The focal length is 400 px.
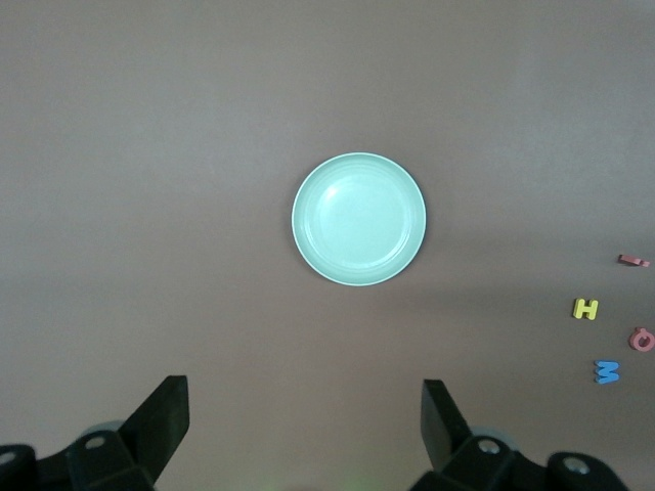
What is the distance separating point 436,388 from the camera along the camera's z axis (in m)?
0.141

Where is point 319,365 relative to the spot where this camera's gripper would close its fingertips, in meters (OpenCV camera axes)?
(-0.008, 0.130, 0.494)

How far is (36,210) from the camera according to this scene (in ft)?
2.092

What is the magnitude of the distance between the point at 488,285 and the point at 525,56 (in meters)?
0.344

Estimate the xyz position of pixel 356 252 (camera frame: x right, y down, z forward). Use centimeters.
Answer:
(4.0, 0.3, 62.1)

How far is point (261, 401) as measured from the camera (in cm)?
67.3

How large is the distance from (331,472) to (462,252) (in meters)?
0.441

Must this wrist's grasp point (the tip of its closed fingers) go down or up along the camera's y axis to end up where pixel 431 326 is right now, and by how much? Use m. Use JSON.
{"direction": "down", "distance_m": 0.062}

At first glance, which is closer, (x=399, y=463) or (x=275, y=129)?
(x=275, y=129)

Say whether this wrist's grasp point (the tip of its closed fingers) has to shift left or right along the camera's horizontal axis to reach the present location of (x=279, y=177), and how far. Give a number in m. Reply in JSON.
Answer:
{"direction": "left", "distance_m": 0.068}

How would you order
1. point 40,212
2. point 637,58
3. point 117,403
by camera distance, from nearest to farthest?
point 637,58 → point 40,212 → point 117,403

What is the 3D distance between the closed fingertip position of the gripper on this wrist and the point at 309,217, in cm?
46.2

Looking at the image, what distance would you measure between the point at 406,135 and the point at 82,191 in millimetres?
519

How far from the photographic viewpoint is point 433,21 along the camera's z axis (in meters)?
0.569

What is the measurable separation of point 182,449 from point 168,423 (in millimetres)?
667

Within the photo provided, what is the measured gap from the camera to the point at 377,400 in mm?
663

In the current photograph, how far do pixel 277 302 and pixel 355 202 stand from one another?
204 mm

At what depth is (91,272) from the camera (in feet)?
2.135

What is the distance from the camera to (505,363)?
2.112 feet

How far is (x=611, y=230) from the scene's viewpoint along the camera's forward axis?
1.979 feet

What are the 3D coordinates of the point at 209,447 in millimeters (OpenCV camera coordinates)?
(-213, 347, 691)

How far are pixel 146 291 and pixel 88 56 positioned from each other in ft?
1.219

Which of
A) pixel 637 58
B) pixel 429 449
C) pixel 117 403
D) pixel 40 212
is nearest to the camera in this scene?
pixel 429 449

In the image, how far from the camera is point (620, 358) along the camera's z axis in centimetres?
63.4

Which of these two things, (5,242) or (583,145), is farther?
(5,242)

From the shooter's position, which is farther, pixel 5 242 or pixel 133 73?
pixel 5 242

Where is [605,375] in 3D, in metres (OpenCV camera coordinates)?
(0.445, 0.204, 0.637)
